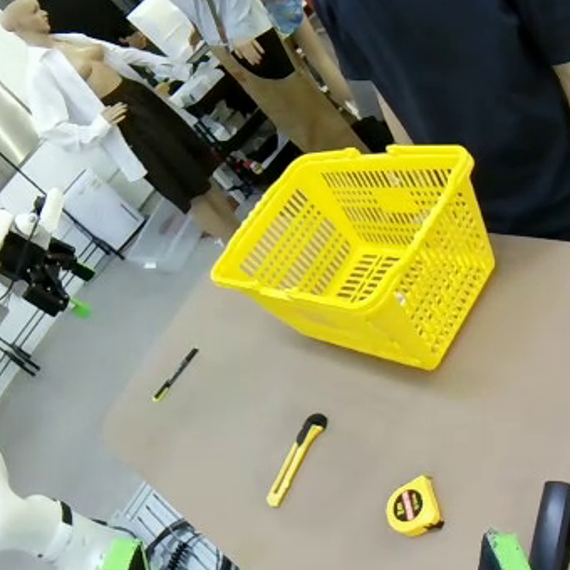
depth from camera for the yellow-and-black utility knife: 83.2 centimeters
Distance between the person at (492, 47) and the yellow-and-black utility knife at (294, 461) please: 64.3 centimeters
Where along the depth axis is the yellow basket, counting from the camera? 100.3 centimeters
